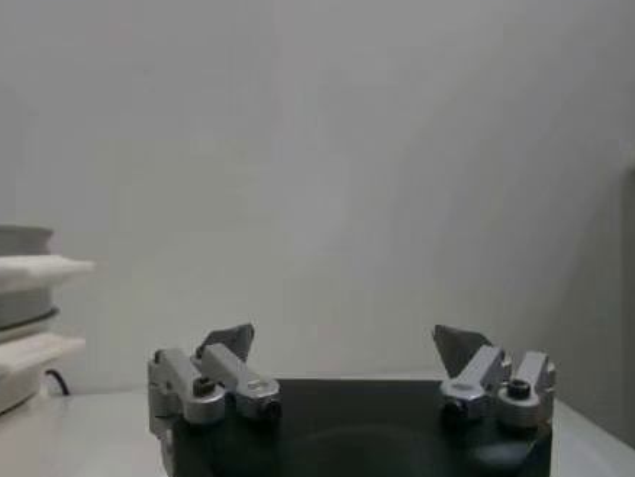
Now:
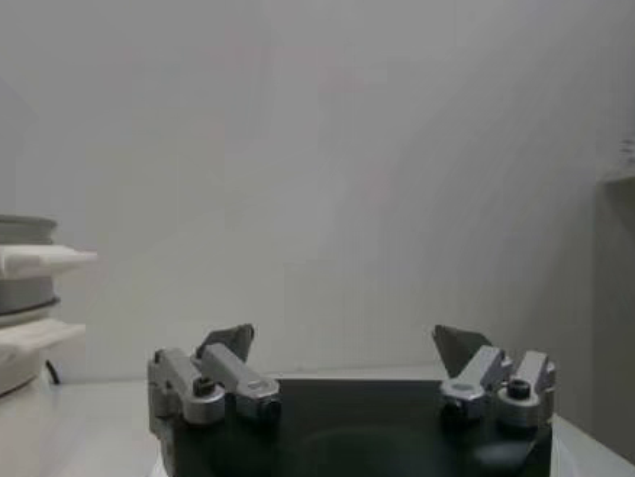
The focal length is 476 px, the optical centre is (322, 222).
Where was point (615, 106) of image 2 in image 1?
out of view
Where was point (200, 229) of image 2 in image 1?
[209, 234]
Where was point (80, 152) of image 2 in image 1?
[85, 160]
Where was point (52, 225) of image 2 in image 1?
[48, 233]
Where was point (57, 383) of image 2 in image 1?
[65, 393]
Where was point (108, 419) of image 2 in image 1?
[117, 434]
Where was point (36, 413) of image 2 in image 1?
[36, 433]
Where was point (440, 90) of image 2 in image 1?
[454, 81]
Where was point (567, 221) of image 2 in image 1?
[594, 213]
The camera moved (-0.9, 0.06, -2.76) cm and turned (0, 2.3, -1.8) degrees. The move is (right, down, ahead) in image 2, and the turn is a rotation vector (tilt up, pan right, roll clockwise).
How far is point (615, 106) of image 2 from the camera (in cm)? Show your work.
In image 1: out of view, so can't triangulate
Estimated depth ≈ 79.1 cm
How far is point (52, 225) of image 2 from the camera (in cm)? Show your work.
In image 1: (48, 233)
Lens distortion: small
With the camera's turn undone = (48, 233) rotated by (0, -2.3, 1.8) degrees = (22, 224)
Disparity in x = 22 - 52 = -30 px
Pixels from centre = 22 - 322 = -300 px
Depth = (focal length × move right - pixels from centre × move ahead) / disparity = (476 × (-0.9) - (-300) × (-2.76)) / (-30) = (-428.4 - 828) / (-30) = -1256.4 / (-30) = 41.9 cm
